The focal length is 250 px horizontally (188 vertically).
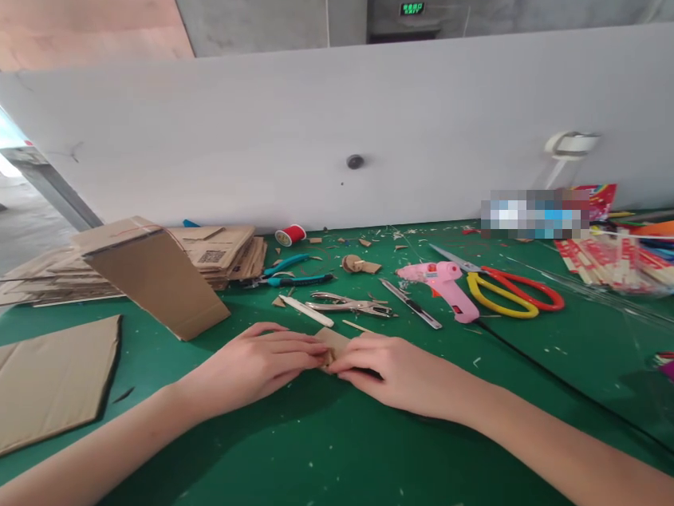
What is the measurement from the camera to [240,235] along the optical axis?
48.9 centimetres

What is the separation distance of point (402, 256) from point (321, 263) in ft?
0.528

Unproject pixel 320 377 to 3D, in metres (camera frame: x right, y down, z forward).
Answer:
(-0.018, 0.182, 0.269)

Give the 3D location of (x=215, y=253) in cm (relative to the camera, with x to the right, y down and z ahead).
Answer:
(-20.7, 0.3, 41.4)

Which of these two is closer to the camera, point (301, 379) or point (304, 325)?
point (301, 379)

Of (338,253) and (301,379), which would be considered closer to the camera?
(301,379)

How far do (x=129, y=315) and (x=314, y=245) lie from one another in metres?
0.367

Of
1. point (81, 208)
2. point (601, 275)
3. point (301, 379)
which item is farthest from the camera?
point (81, 208)

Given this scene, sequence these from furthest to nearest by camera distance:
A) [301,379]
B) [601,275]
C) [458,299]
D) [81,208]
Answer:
[81,208], [601,275], [458,299], [301,379]

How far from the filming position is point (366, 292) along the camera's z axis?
40.1cm

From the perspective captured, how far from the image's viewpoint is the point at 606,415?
23.3cm

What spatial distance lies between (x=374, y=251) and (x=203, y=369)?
0.394m

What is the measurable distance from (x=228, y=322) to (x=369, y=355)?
228 millimetres

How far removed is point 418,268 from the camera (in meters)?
0.365

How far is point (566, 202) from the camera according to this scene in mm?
583

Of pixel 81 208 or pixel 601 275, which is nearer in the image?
pixel 601 275

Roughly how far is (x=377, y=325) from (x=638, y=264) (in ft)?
1.383

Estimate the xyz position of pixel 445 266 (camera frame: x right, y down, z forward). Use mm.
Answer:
(136, 24, 324)

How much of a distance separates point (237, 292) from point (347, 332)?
20.9 centimetres

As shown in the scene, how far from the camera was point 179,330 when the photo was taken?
30.6cm

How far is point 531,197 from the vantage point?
1.927 feet

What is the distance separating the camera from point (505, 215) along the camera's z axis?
0.593m

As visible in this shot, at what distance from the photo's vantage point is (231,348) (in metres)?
0.246
